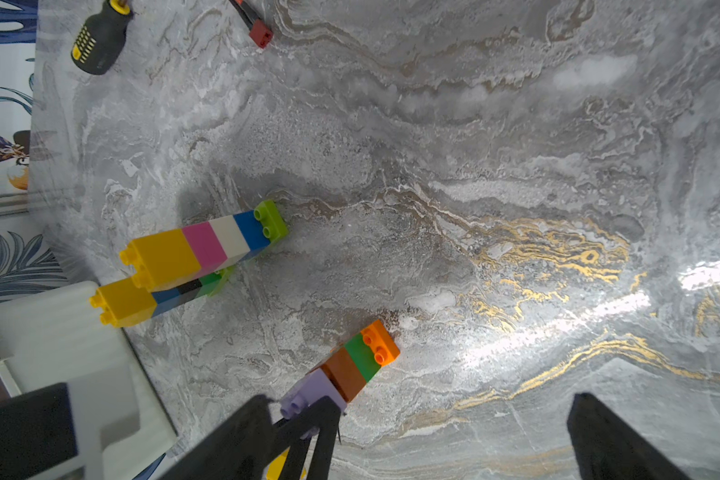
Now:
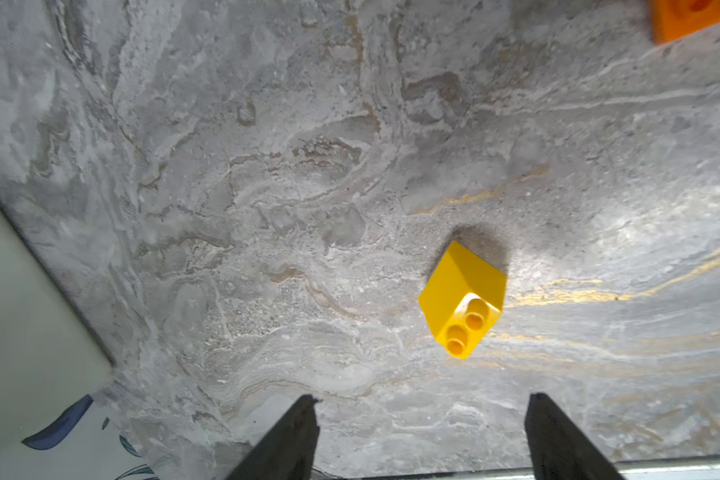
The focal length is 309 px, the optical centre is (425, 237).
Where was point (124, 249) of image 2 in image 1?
[184, 379]
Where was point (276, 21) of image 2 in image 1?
[236, 316]
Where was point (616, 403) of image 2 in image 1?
out of view
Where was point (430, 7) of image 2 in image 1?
[281, 329]
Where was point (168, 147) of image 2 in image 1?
[202, 344]
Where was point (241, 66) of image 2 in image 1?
[226, 325]
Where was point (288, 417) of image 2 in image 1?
on the gripper
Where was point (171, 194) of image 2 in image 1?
[203, 362]
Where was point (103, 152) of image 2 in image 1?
[176, 337]
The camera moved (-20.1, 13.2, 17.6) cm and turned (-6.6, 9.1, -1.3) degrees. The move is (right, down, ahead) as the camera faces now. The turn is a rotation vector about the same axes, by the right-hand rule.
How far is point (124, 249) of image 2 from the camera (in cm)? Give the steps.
Match in image 1: (184, 379)
Lens distortion: small, but non-square pixels can throw off triangulation
Depth ≈ 24.8 cm
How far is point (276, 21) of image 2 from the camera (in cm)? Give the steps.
Match in image 1: (236, 316)
Lens distortion: small, but non-square pixels can throw off triangulation
Depth ≈ 14.3 cm
